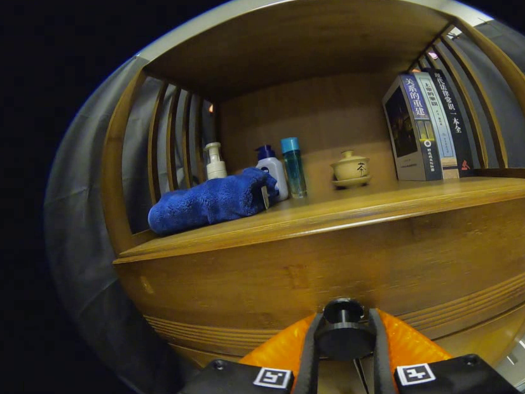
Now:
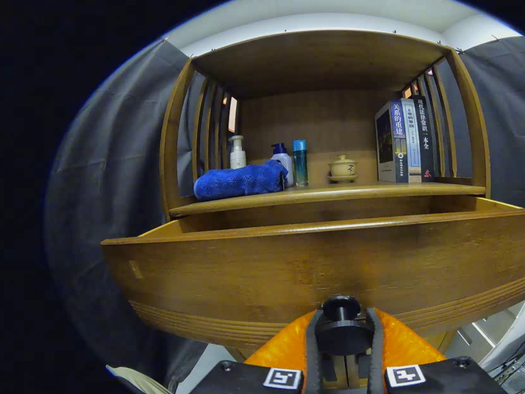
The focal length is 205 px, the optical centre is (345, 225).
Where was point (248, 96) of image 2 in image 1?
[224, 96]
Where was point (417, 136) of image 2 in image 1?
[445, 117]
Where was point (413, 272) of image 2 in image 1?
moved
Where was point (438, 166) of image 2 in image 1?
[478, 154]
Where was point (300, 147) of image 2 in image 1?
[291, 147]
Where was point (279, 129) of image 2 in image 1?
[266, 129]
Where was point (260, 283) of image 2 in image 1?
moved
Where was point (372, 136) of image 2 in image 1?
[382, 124]
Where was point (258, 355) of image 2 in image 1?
on the gripper
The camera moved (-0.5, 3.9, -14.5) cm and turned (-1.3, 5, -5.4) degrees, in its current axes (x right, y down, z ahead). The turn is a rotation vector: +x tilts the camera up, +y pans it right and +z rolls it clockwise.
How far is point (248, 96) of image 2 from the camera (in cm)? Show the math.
In image 1: (224, 96)
Lens distortion: too large to triangulate
Estimated depth: about 48.7 cm
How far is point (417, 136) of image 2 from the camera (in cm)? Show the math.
In image 1: (445, 117)
Lens distortion: too large to triangulate
Estimated depth: about 43.3 cm
